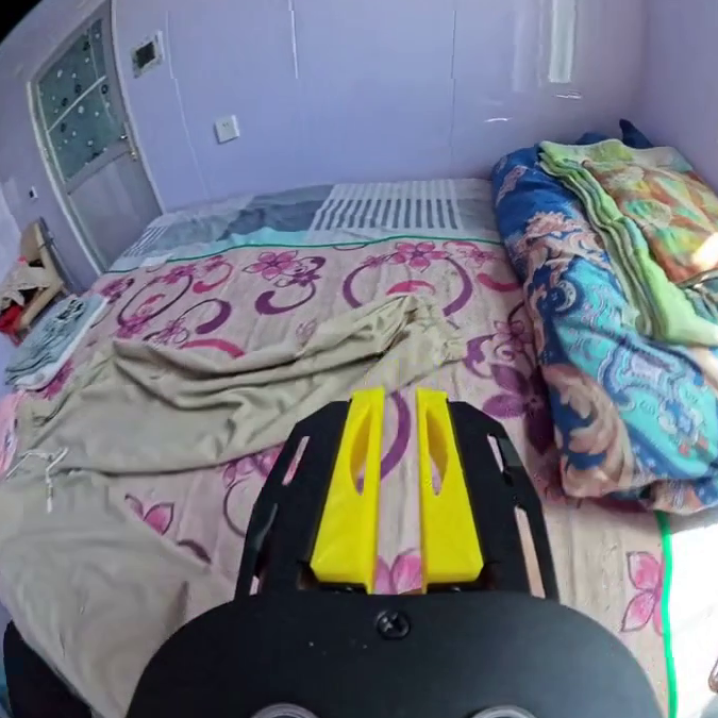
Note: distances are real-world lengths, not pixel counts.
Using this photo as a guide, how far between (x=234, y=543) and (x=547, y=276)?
0.58m

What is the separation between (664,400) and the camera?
0.21 m

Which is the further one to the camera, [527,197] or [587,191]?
[527,197]

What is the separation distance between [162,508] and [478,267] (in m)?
0.70

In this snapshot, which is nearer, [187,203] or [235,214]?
[235,214]

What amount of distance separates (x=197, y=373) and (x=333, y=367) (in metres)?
0.23

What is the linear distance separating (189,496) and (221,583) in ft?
0.42

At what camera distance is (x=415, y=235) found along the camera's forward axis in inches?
27.92

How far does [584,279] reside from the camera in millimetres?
348

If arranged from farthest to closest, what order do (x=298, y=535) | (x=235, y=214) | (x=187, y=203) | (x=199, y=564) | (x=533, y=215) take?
(x=187, y=203), (x=235, y=214), (x=533, y=215), (x=199, y=564), (x=298, y=535)

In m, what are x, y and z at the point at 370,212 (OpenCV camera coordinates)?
(0.026, -0.458, 0.888)

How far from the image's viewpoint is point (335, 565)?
0.06 meters

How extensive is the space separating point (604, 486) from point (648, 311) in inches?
9.53

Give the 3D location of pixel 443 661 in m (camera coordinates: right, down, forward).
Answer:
(0.012, 0.049, 0.032)

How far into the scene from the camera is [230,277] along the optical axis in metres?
0.69

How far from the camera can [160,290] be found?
741 mm

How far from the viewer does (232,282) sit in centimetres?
67.7

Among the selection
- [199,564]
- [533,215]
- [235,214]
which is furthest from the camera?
[235,214]

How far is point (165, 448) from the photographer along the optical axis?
0.40 m

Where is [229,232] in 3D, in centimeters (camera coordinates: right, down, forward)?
(-44.6, -43.2, 94.4)

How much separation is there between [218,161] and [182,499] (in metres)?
1.38

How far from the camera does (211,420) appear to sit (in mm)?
418
